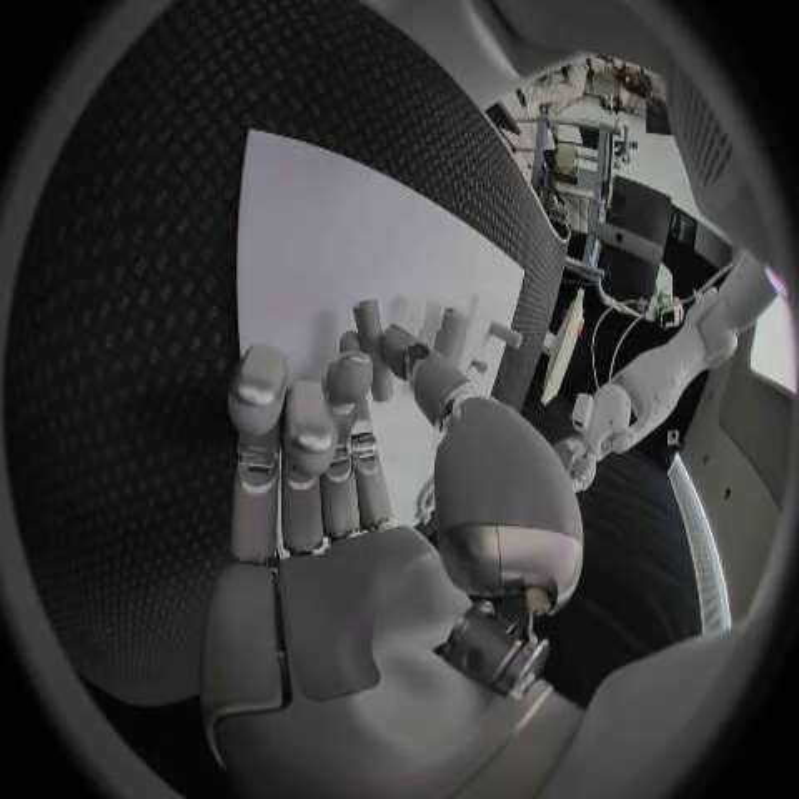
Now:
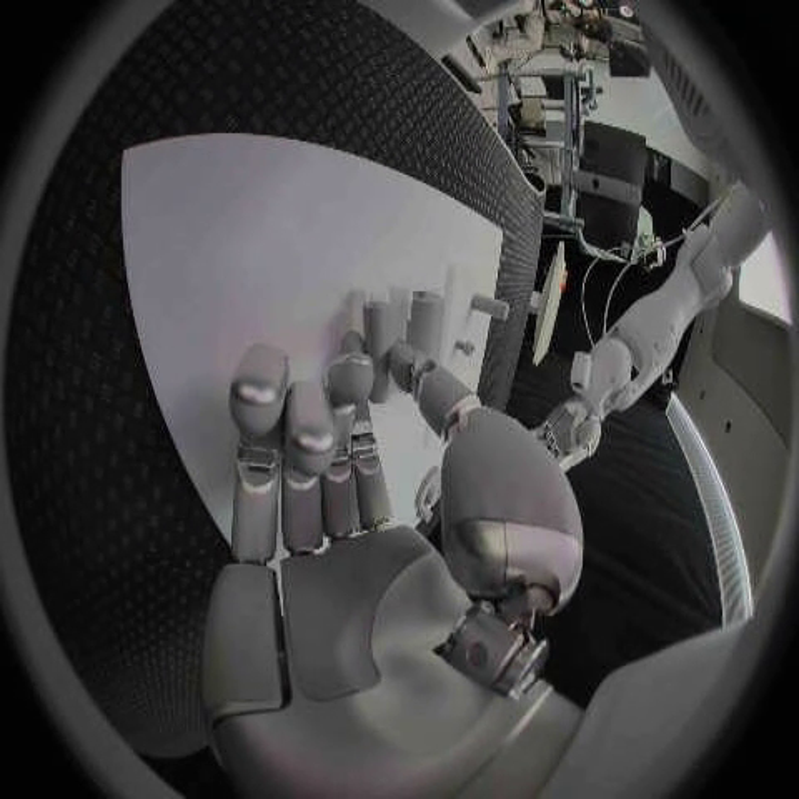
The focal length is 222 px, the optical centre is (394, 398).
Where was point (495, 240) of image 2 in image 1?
[516, 278]
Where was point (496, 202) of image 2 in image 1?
[518, 240]
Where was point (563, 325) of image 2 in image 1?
[576, 372]
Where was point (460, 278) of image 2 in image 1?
[480, 305]
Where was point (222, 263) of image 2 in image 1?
[305, 247]
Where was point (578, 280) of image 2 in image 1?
[592, 328]
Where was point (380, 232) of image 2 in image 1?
[422, 253]
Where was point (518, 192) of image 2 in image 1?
[540, 234]
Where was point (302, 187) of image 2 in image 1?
[370, 205]
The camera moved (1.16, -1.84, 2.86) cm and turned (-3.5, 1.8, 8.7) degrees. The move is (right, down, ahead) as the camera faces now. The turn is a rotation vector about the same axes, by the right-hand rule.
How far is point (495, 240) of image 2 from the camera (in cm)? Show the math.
Match in image 1: (516, 278)
Lens distortion: too large to triangulate
Estimated depth ≈ 26.2 cm
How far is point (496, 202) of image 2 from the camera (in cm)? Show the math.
Match in image 1: (518, 240)
Lens distortion: too large to triangulate
Estimated depth ≈ 24.2 cm
